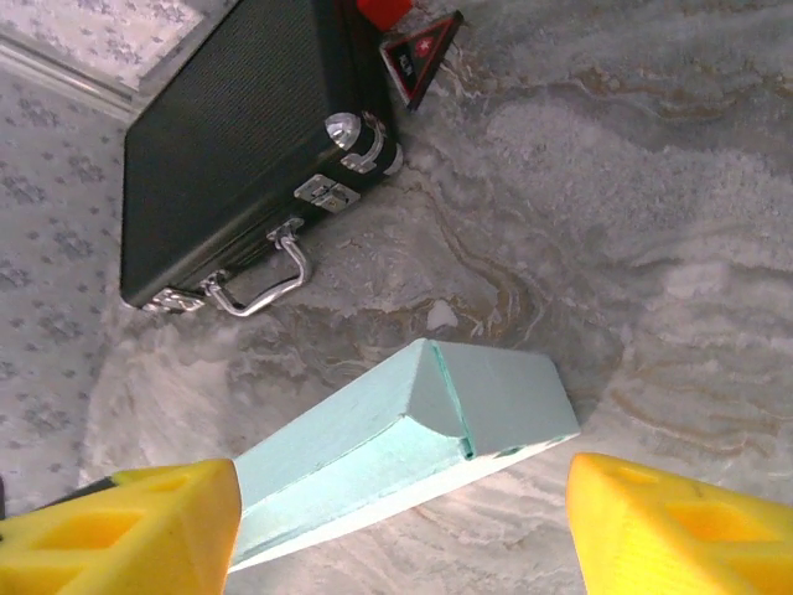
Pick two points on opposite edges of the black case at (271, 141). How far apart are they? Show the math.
True span ≈ 30.6 cm
Endpoints: (132, 304), (370, 26)
Span in pixels = √((370 - 132)² + (304 - 26)²) = 366 px
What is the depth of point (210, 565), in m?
0.08
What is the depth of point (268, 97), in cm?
33.5
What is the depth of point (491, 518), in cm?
24.8
